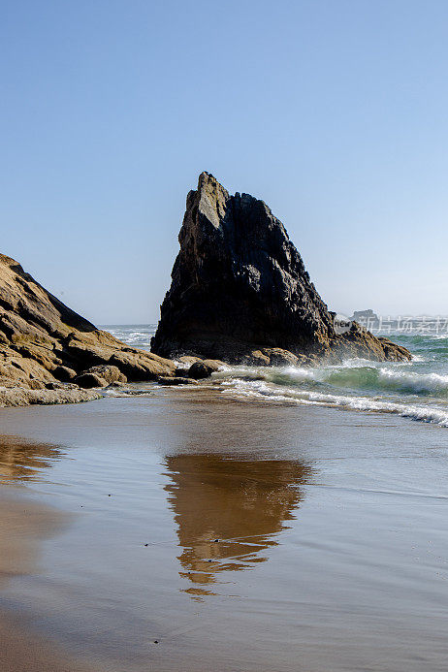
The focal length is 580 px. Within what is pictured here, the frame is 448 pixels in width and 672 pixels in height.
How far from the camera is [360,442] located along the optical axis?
8805mm

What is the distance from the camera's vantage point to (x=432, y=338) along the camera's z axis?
47631mm

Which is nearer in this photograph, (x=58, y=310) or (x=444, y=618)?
(x=444, y=618)

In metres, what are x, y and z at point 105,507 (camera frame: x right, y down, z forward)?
(-0.98, 1.42, 4.81)

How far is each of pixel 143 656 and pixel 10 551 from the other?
1.67 m

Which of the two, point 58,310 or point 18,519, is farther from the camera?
point 58,310

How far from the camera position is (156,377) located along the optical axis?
20817mm

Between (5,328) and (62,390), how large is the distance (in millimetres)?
5875

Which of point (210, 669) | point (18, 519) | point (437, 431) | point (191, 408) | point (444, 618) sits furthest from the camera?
point (191, 408)

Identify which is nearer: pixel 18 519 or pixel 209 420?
pixel 18 519

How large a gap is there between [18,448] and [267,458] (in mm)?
3432

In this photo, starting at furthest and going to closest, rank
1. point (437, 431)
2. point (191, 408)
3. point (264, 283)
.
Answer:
point (264, 283) > point (191, 408) > point (437, 431)

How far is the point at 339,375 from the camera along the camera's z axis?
70.9 feet

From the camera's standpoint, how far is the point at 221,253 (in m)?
29.0

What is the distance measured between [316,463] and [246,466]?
91 cm

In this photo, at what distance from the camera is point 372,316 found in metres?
71.6

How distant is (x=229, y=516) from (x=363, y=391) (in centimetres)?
1449

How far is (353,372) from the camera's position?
2161cm

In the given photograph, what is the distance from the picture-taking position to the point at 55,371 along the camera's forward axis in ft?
59.8

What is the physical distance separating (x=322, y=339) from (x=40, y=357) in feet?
51.8

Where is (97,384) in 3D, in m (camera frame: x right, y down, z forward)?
(-3.89, 1.49, 17.79)

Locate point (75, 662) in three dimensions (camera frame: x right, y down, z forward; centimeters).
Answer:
(-59, 130, 232)

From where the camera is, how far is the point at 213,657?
2.39m
